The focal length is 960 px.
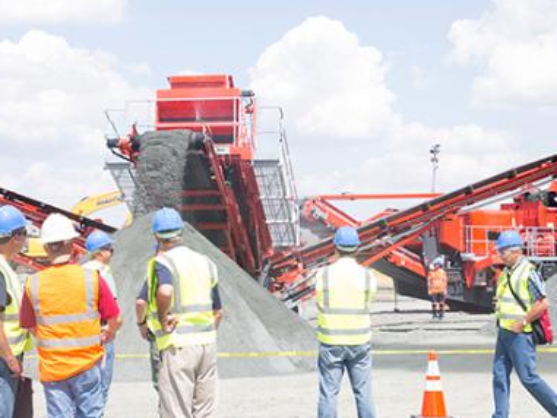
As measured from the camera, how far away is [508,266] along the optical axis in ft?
25.8

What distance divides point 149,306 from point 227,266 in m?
8.55

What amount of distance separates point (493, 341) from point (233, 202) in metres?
5.44

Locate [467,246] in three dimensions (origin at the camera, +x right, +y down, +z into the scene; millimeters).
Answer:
(4602, 912, 23616)

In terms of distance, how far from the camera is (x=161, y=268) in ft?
19.0

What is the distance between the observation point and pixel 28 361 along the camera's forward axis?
11.8 m

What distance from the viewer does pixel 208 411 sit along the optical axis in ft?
18.8

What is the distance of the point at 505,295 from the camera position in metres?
7.73

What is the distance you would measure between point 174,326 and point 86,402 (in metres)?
0.70

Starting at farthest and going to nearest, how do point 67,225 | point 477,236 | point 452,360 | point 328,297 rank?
point 477,236 → point 452,360 → point 328,297 → point 67,225

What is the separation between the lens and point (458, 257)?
24.0 metres

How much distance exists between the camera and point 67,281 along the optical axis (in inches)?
208

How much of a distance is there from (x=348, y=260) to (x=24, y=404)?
2821 millimetres

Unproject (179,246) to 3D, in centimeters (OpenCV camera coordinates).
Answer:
(-63, 24, 603)

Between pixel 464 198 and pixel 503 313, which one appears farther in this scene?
pixel 464 198

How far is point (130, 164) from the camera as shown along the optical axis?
15316mm

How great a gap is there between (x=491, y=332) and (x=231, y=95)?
6.60 meters

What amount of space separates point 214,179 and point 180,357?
9498 mm

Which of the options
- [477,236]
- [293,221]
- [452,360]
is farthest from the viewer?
[477,236]

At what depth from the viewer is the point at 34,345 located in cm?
601

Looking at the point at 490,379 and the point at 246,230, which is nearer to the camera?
the point at 490,379

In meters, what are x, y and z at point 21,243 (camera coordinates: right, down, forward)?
(-1.53, 0.21, 5.65)

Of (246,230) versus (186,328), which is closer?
(186,328)
